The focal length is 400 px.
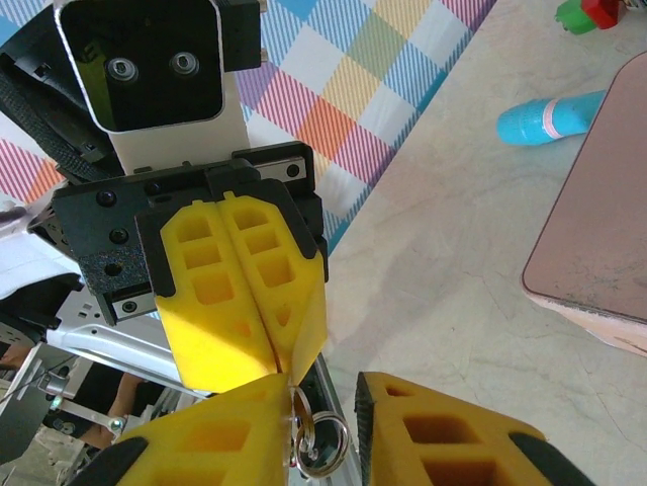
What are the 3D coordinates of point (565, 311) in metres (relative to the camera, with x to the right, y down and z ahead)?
(0.143, 0.039, 0.228)

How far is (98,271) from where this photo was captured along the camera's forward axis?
0.490 ft

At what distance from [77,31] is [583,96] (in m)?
0.39

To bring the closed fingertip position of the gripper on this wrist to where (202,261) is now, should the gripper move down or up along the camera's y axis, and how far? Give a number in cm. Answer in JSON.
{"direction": "up", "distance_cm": 3.0}

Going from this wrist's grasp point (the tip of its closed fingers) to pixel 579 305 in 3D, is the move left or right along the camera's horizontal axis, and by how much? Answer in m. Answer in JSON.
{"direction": "right", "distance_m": 0.140}

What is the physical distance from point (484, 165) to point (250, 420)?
485 mm

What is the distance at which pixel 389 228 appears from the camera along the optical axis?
614 millimetres

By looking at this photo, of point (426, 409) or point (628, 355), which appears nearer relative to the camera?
point (426, 409)

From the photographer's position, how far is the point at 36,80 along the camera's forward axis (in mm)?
174

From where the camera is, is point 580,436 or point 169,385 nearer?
point 580,436

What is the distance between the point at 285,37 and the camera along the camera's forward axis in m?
0.69

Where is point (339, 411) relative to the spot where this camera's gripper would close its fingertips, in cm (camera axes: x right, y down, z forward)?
(2.4, 17.4, 40.3)

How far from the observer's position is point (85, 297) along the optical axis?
438mm

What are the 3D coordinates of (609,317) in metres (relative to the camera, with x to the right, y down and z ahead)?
(0.145, 0.037, 0.197)

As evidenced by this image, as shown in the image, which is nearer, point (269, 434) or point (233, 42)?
point (269, 434)

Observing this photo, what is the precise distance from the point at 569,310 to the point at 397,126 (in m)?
0.63

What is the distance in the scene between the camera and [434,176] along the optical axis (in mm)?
574

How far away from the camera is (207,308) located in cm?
10.7

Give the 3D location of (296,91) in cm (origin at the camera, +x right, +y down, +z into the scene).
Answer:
(-4.0, -27.9, 72.6)

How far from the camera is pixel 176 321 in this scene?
105 mm

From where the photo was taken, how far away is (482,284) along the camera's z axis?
1.299 feet

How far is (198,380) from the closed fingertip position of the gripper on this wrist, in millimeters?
42

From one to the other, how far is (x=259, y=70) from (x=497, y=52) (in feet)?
1.28

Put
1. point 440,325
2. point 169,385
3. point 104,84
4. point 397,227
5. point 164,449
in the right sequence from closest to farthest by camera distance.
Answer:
1. point 164,449
2. point 104,84
3. point 440,325
4. point 169,385
5. point 397,227

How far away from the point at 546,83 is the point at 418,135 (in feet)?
0.80

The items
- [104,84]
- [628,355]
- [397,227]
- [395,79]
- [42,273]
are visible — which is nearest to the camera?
[104,84]

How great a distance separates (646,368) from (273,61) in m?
0.67
